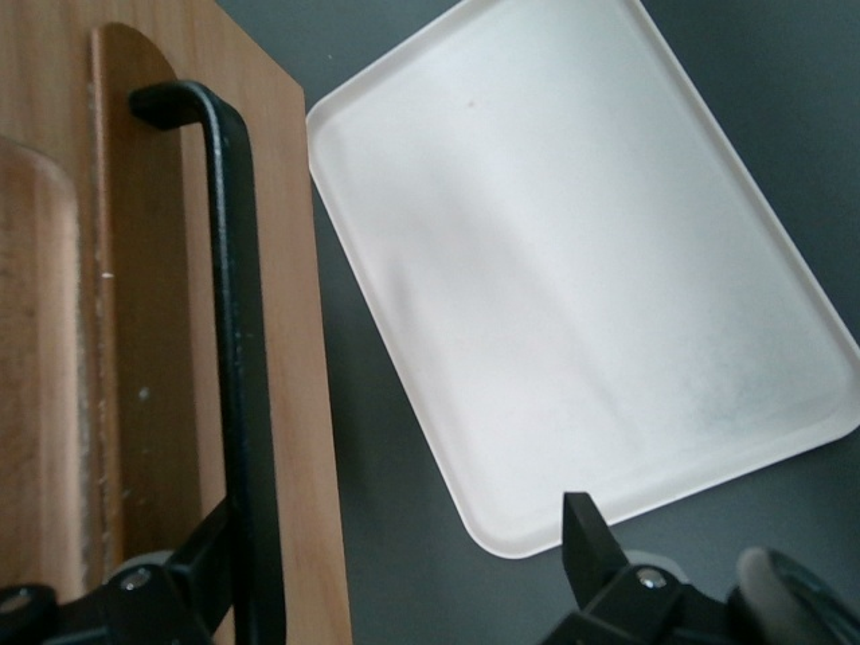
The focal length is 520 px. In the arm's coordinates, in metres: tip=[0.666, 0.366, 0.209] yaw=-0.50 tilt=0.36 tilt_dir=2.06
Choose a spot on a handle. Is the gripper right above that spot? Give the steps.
Handle: at (237, 350)
Where the gripper would land: (521, 416)
Error right in the image ~ -0.031 m
Error up in the image ~ 0.046 m
Image right, in the arm's axes = (cos(yaw), sin(yaw)) = (cos(-0.50), sin(-0.50)) = (0.878, -0.479)
Image up, in the arm's axes = (-sin(yaw), cos(yaw)) = (0.479, 0.878)
Move = error right * image right + error up * image up = -0.031 * (0.878, -0.479) + 0.046 * (0.479, 0.878) = (-0.005, 0.055) m
New position = tip + move = (0.666, 0.366) + (-0.005, 0.055) = (0.661, 0.421) m
Length of the move = sqrt((-0.005)**2 + 0.055**2) = 0.055 m
Lined up (within 0.02 m)? 0.055 >= 0.02, so no
